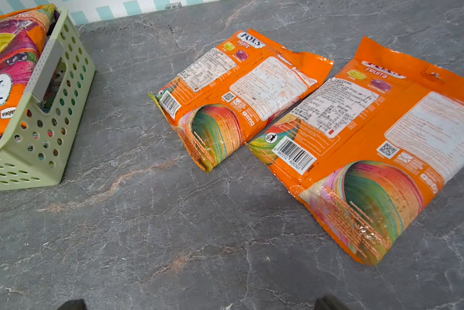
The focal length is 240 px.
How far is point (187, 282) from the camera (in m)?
0.213
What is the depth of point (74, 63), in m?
0.331
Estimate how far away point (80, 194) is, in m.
0.284
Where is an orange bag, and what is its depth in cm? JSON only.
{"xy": [370, 145], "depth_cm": 20.6}
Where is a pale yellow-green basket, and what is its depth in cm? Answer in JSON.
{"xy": [27, 159], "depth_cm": 24.9}
